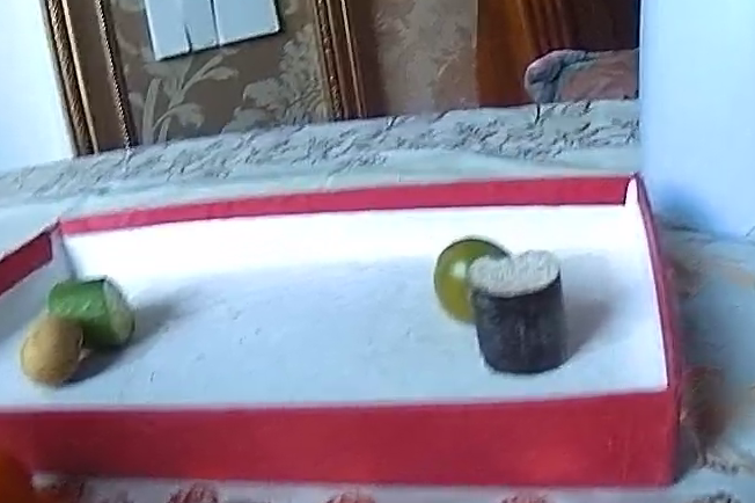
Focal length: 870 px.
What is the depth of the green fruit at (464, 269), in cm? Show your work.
True size ≈ 3.0 cm
Edges: (444, 309), (480, 239)
Size in pixels = √((480 - 444)² + (309 - 239)²) = 79 px
Depth = focal length · true size / size in pixels = 870 · 3.0 / 79 = 33.0 cm
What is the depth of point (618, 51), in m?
1.241
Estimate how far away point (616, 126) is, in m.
0.604
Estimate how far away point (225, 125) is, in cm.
110.1
